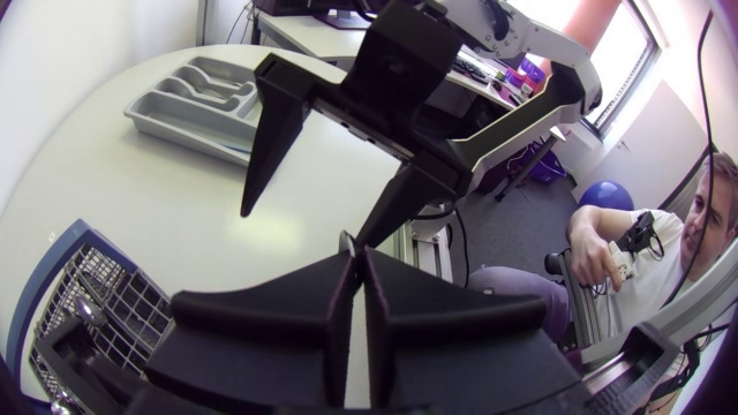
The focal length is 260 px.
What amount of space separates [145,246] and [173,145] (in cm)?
21.3

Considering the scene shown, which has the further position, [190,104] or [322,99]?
[190,104]

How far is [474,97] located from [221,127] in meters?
2.169

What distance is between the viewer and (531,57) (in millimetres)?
1600

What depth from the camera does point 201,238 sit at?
0.331 m

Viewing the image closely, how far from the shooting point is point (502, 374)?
31mm

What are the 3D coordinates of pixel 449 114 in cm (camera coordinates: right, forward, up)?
(88.3, 236.3, 71.3)

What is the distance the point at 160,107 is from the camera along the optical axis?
0.428m

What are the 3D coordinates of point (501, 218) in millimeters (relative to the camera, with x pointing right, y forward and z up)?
(1059, 1727, -225)

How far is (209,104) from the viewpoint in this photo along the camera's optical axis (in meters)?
0.490

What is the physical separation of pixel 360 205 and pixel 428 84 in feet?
1.181

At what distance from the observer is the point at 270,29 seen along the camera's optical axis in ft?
3.394

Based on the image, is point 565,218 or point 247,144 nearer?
point 247,144

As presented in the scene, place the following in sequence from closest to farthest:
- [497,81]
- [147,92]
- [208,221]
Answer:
[208,221] < [147,92] < [497,81]

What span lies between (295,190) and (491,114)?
5.741ft

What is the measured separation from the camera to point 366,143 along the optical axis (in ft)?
1.914

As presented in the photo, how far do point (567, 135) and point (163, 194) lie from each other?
137.42 inches

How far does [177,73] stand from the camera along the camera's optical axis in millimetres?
475

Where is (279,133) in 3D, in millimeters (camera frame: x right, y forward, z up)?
(-46, 145, 32)

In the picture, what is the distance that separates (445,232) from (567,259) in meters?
0.350

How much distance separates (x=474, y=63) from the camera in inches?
61.13

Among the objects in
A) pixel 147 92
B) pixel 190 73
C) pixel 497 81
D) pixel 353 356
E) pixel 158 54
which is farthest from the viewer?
pixel 497 81

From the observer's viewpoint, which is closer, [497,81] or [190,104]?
[190,104]
